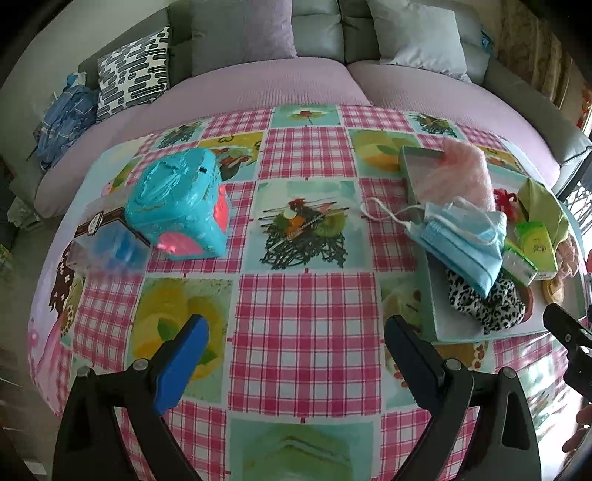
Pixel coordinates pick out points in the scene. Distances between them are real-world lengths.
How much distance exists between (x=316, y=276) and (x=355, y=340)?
0.07 m

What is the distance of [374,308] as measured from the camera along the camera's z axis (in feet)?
0.59

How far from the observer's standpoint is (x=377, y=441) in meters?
0.13

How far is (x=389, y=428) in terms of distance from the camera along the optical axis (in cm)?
13.0

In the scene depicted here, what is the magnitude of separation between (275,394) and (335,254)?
13.3 cm

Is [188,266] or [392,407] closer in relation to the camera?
[392,407]

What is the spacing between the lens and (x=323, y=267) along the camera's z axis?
203mm

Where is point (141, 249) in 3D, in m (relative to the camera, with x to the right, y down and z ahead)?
(-0.180, -0.006, 0.224)

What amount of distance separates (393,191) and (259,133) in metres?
0.22

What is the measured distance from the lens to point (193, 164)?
163 millimetres

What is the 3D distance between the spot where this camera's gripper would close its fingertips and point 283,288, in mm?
67

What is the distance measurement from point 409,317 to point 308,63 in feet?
2.58

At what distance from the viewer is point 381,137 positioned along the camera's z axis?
0.29 metres

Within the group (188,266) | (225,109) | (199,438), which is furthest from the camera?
(225,109)

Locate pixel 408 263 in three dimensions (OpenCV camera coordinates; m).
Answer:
(0.107, 0.008, 0.196)

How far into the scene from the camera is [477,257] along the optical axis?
13.3 centimetres

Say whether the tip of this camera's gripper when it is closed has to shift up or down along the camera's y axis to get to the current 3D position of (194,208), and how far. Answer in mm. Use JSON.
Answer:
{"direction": "up", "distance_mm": 68}

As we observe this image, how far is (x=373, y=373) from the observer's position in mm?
155

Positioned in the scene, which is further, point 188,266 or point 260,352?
point 188,266

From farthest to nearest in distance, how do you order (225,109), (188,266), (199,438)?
(225,109)
(188,266)
(199,438)

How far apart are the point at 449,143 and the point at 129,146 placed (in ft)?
2.01

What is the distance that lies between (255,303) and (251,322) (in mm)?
17

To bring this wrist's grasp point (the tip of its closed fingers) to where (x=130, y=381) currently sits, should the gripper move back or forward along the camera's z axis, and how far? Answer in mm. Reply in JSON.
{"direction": "back", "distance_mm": 75}

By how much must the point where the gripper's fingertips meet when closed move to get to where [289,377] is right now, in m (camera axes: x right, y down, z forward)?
(-0.004, 0.061, 0.030)

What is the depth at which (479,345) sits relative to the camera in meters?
0.15

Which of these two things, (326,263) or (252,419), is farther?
(326,263)

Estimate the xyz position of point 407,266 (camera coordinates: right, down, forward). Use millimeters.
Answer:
(105, 11, 195)
